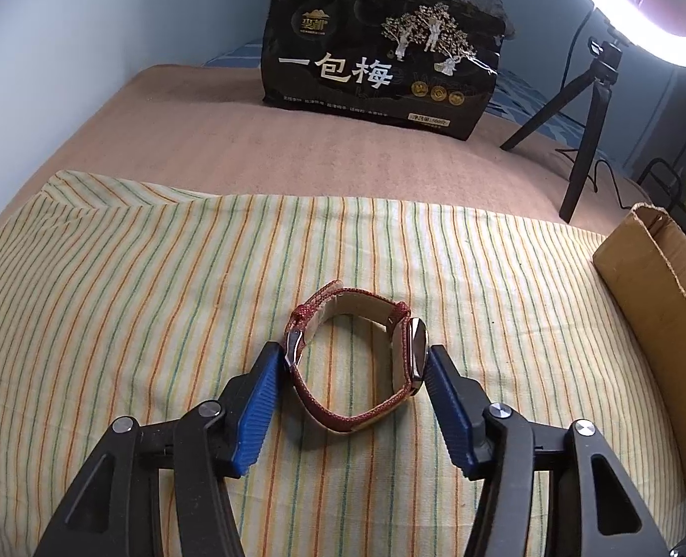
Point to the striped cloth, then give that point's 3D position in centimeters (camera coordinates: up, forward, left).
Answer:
(151,281), at (-0.2, 13.4, 9.6)

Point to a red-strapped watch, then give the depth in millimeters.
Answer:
[358, 356], 132 millimeters

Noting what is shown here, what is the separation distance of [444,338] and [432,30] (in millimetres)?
278

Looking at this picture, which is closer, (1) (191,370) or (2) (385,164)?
(1) (191,370)

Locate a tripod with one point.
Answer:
[585,121]

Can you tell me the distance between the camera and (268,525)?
0.083 metres

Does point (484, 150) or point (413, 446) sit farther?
point (484, 150)

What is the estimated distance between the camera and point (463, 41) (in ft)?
0.730

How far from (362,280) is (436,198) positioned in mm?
103

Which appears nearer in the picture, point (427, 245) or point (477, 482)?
point (477, 482)

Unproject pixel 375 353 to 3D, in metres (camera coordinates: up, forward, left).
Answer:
(-0.033, 0.134, -0.014)

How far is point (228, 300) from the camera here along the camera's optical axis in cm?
13.6

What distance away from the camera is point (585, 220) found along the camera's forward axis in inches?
10.04

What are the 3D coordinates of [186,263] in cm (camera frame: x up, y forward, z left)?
(0.7, 14.4, 8.0)

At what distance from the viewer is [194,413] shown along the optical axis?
72mm

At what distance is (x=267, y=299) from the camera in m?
0.140

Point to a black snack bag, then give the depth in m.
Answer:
(381, 52), 0.238 m

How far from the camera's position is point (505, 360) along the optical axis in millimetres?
139

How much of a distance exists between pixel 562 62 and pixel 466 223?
1.752 m

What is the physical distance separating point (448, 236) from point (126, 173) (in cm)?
23.9

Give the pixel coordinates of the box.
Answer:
[670,336]

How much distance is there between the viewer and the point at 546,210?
0.244 metres
